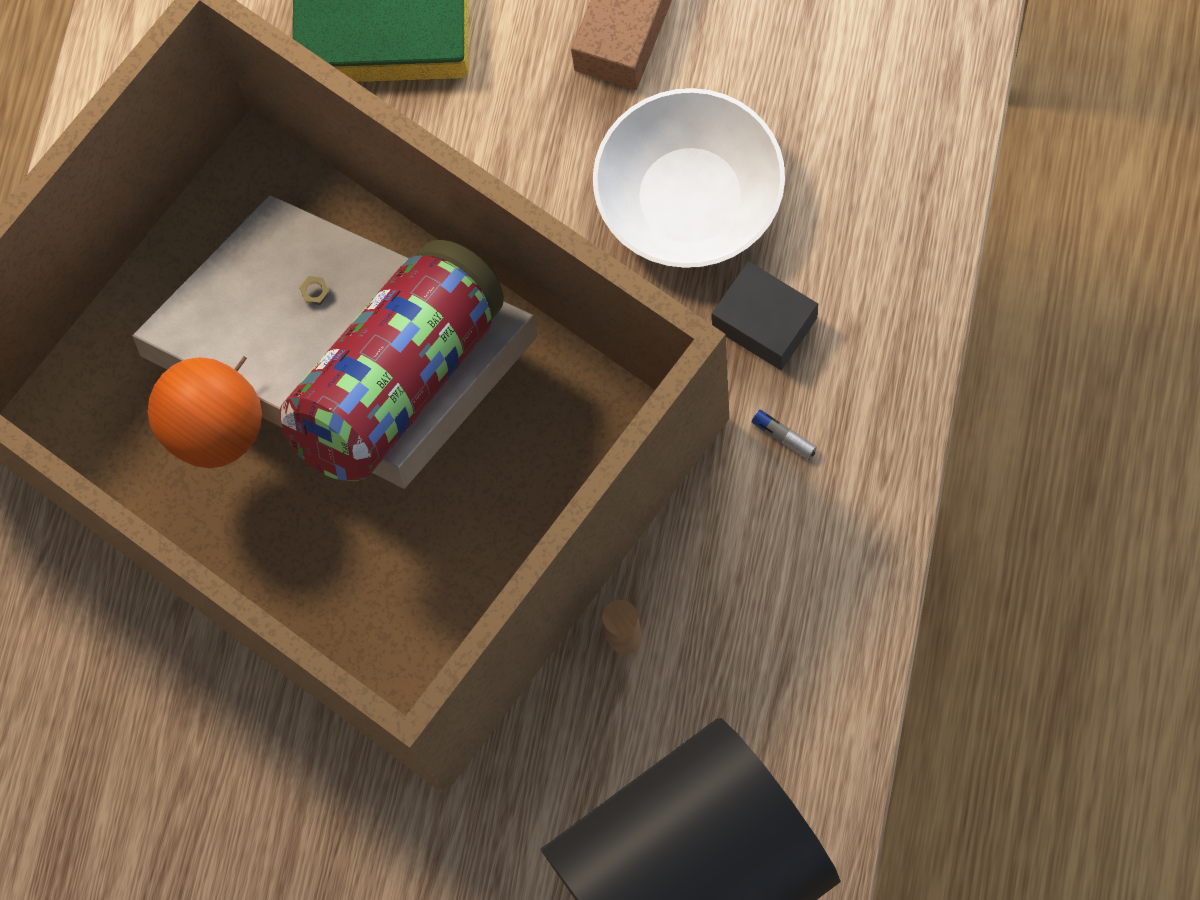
Find the depth of the battery at pixel (784,434).
A) 10.7 feet B) 1.5 feet C) 5.6 feet D) 2.9 feet
=> C
Find the depth of the nut at pixel (314,281).
A) 5.5 feet B) 3.0 feet
=> A
Find the depth of the jar at pixel (391,361).
A) 10.9 feet B) 5.2 feet C) 1.1 feet D) 2.4 feet
=> B
